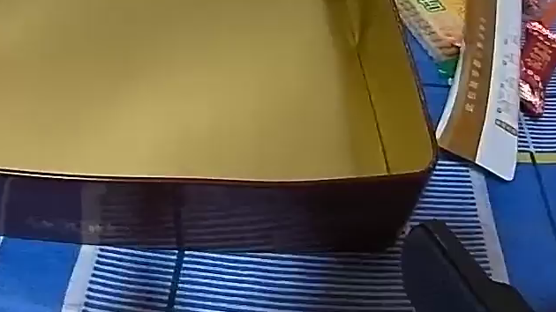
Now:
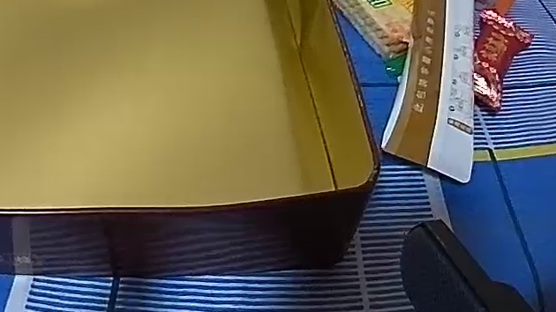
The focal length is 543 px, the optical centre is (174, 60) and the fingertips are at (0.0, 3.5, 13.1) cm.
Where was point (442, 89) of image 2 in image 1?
[491, 92]
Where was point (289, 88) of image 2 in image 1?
[345, 82]
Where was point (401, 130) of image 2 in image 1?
[453, 126]
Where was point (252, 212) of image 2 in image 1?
[310, 192]
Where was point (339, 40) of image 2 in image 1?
[401, 40]
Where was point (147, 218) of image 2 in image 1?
[213, 191]
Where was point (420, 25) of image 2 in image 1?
[472, 31]
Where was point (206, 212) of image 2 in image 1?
[267, 189]
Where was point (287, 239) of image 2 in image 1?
[342, 221]
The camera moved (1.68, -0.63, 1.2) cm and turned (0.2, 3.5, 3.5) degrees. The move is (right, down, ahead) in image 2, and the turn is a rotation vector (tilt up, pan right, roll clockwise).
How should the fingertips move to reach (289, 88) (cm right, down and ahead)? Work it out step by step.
Match in image 1: (345, 82)
Lens distortion: too large to triangulate
Estimated depth ≈ 27.4 cm
Right of the camera = (x - centre x) · depth / focal length = (289 - 174) · 27.4 / 543 = 5.8 cm
Down from the camera = (y - centre y) · depth / focal length = (88 - 60) · 27.4 / 543 = 1.4 cm
Offset = (right, down, depth) - fingertips = (5.8, 1.4, 27.4) - (0.0, 3.5, 13.1) = (5.8, -2.1, 14.3) cm
Is that point where the fingertips would close? no
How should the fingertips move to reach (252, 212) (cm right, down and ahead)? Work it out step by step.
Match in image 1: (310, 192)
Lens distortion: too large to triangulate
Estimated depth ≈ 16.4 cm
Right of the camera ≈ 2.5 cm
Down from the camera ≈ 4.8 cm
Offset = (right, down, depth) - fingertips = (2.5, 4.8, 16.4) - (0.0, 3.5, 13.1) = (2.5, 1.3, 3.3) cm
Is that point where the fingertips would close? no
